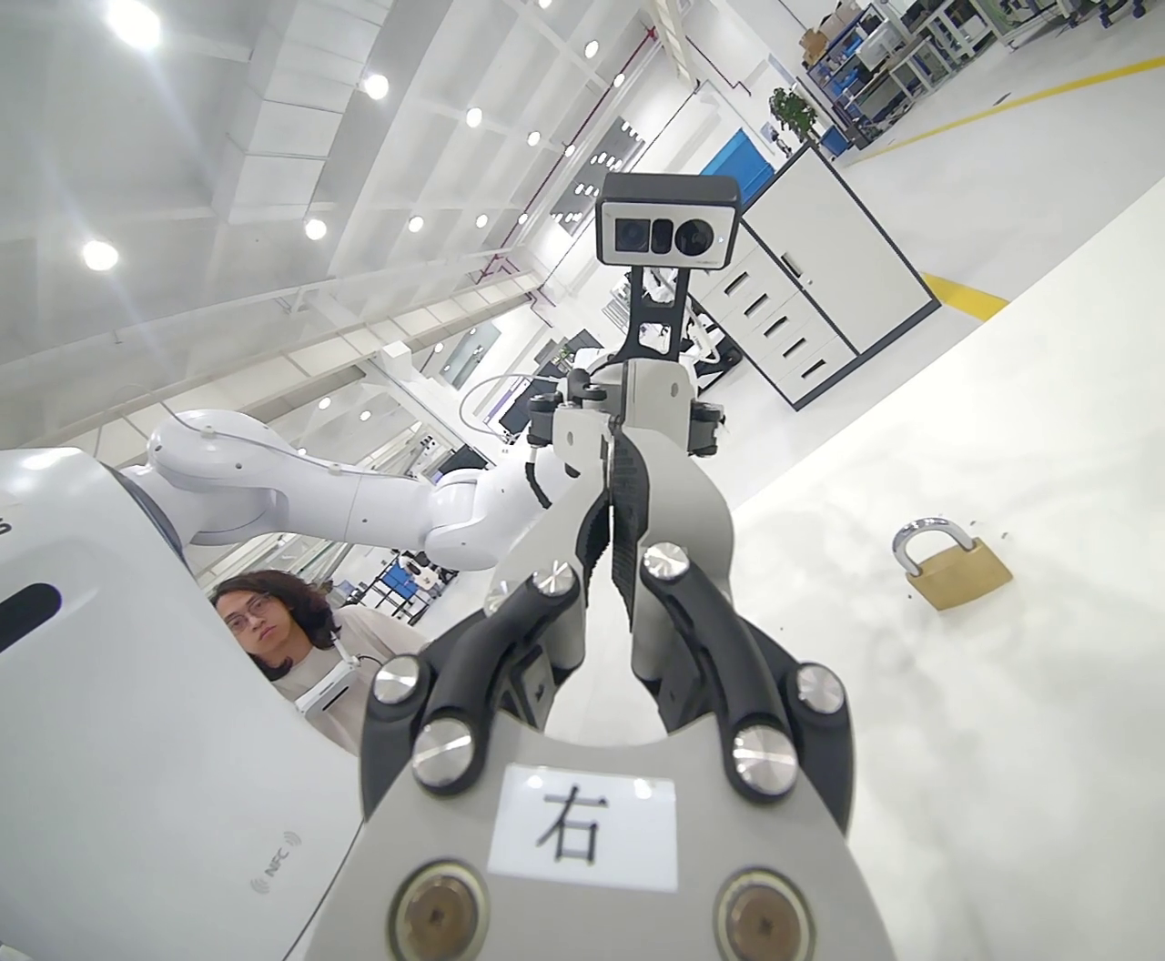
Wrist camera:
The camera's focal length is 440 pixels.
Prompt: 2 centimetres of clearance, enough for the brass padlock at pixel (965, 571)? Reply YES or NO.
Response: NO

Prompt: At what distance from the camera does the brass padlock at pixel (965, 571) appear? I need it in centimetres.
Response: ~23.3 centimetres

